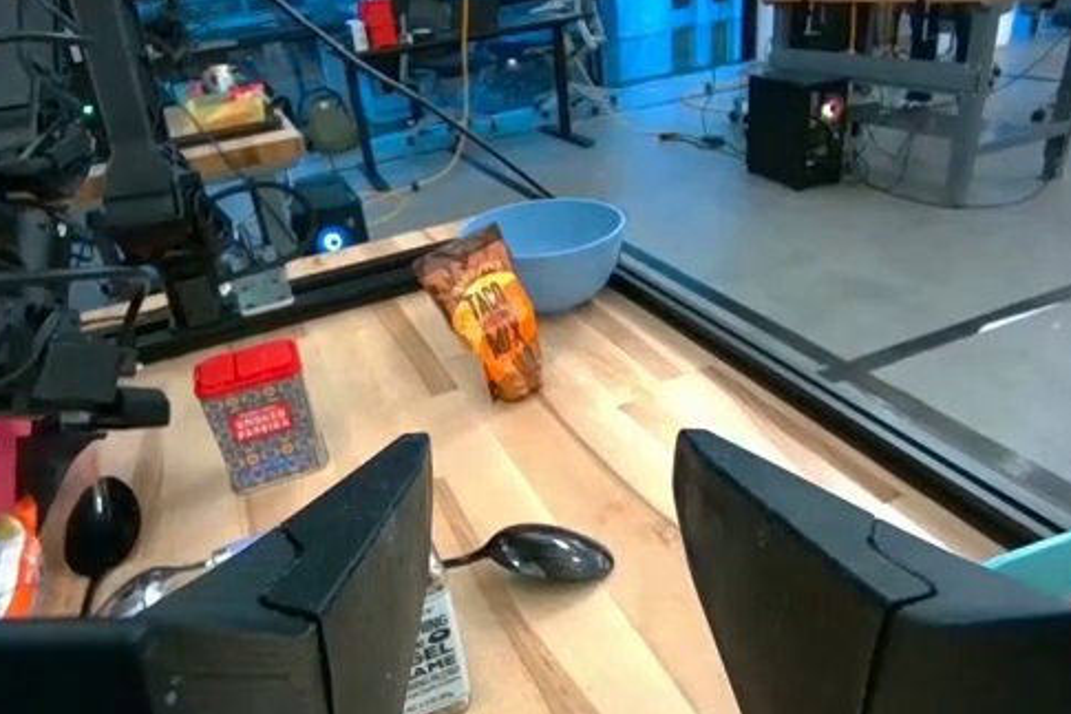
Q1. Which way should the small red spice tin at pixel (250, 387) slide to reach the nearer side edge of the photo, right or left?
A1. left

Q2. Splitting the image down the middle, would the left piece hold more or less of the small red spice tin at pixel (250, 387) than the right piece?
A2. more

